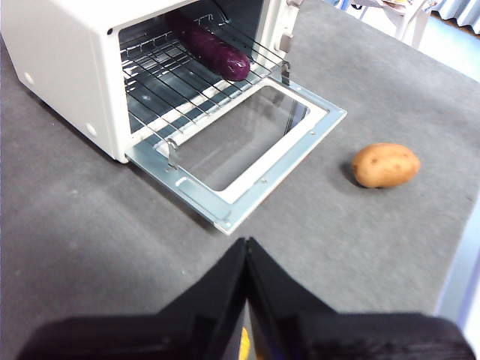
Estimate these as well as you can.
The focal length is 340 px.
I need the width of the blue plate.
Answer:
I can't find the blue plate in this picture.
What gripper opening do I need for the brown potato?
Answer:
roughly 63mm
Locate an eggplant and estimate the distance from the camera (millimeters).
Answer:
(211, 49), 499mm
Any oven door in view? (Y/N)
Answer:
Y
